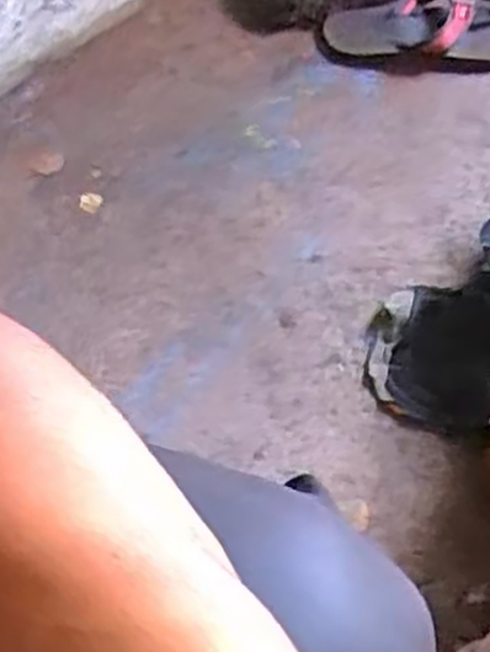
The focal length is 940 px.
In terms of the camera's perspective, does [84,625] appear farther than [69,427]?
No

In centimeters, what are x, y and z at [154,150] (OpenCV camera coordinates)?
(-10.0, -19.2, 103.7)

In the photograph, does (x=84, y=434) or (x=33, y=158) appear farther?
(x=33, y=158)

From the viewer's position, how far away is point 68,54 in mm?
1093

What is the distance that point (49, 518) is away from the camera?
0.263 metres

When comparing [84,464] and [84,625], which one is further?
[84,464]

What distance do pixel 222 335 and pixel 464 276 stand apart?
251 millimetres

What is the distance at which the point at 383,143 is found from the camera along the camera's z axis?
3.556 feet

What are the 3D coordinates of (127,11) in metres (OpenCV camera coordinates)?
(-0.140, -0.370, 1.122)

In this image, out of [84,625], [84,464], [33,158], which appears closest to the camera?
[84,625]

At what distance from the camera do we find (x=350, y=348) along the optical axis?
915mm

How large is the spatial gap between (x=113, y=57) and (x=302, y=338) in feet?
1.433

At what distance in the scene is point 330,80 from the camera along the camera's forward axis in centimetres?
111.4

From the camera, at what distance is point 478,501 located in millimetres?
825

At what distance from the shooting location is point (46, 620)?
0.254m

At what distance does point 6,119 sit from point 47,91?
60 mm

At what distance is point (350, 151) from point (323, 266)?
0.576 feet

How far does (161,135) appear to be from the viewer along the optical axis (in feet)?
3.469

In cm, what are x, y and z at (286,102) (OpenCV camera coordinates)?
(4.7, -25.7, 110.1)

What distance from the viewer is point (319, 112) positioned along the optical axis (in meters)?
1.102

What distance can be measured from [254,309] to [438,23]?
0.473 meters

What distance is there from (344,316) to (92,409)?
0.645 m

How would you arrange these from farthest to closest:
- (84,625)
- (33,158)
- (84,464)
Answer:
(33,158) → (84,464) → (84,625)
